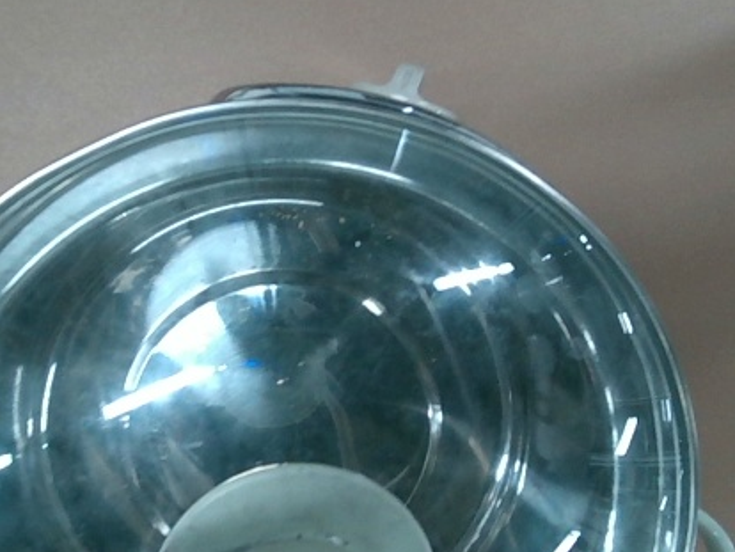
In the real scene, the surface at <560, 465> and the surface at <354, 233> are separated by 10.6 cm, point to point.
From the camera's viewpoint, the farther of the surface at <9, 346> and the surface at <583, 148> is the surface at <583, 148>.
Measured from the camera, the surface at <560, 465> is 23.7 cm away.
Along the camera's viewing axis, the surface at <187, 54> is 30.5 cm out.
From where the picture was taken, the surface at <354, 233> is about 23.4 cm away.
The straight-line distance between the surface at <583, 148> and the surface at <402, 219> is 15.5 cm.
